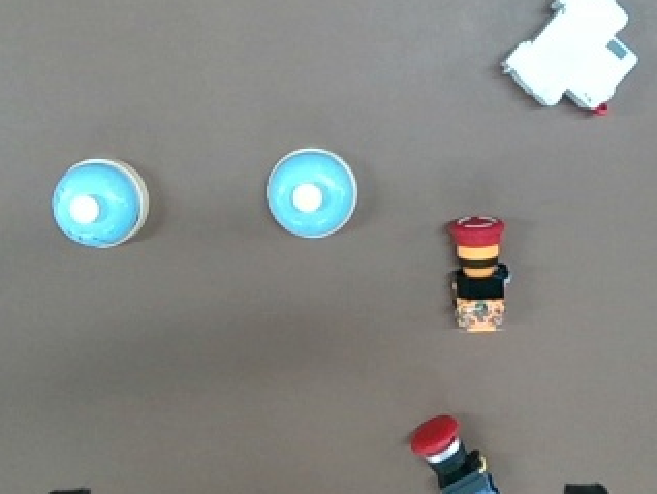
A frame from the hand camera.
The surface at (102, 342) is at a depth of 61.7 cm.
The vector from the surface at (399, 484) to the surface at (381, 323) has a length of 12.8 cm.
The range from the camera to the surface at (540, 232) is 57.0 cm.
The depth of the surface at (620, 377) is 58.5 cm.
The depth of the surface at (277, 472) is 62.4 cm.
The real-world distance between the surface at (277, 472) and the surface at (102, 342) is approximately 16.6 cm.
